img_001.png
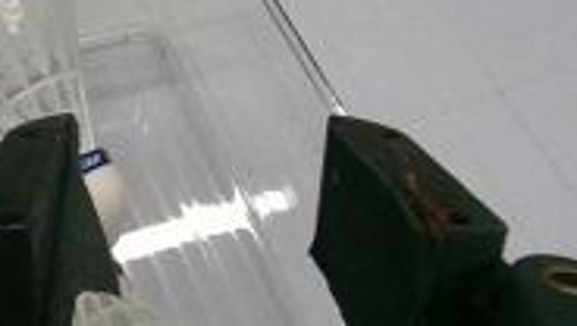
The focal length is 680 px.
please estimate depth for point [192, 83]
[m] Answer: Maybe 0.270 meters.
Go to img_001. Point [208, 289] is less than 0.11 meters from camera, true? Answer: Nope.
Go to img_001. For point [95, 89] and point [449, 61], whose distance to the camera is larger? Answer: That would be point [449, 61].
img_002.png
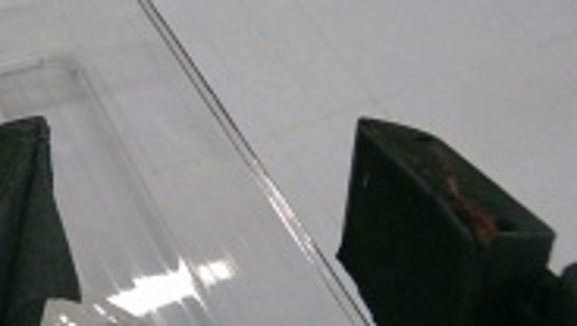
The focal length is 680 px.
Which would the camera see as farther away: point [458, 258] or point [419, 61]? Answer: My answer is point [419, 61].
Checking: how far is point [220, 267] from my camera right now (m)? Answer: 0.262 meters from the camera.
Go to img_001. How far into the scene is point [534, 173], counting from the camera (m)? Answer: The camera is 0.294 meters from point [534, 173].
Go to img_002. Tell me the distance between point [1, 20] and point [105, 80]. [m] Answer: My estimate is 0.059 meters.
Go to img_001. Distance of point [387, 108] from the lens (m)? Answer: Roughly 0.291 meters from the viewpoint.
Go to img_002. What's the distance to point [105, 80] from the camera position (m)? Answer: 0.304 meters, roughly.
